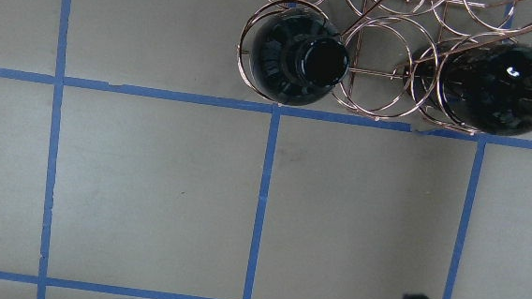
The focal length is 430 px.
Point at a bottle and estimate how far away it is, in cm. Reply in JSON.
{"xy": [300, 56], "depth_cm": 23.3}
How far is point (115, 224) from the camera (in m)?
0.51
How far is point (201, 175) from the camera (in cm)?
49.8
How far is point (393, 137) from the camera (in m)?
0.49
